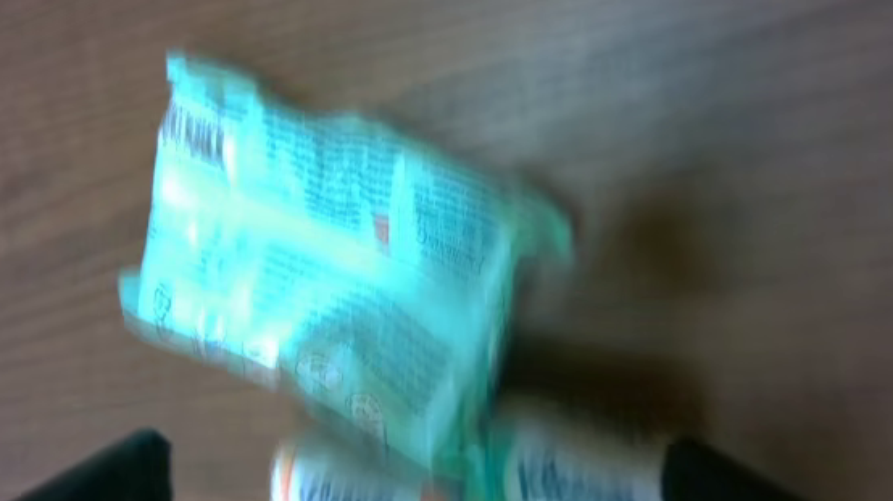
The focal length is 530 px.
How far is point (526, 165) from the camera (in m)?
0.135
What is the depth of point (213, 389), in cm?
17.6
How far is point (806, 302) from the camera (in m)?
0.122
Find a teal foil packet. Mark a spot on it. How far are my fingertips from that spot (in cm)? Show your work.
Where the fingertips would meet: at (427, 460), depth ≈ 9.5 cm
Teal foil packet: at (339, 245), depth ≈ 13.0 cm
Ahead = object depth - fingertip depth = 13.0 - 9.5 = 3.5 cm
Right of the fingertips ≈ -2.2 cm
Down from the fingertips ≈ -4.1 cm
Straight-line distance = sqrt(ahead^2 + right^2 + down^2) = sqrt(3.5^2 + (-2.2)^2 + (-4.1)^2) = 5.8 cm
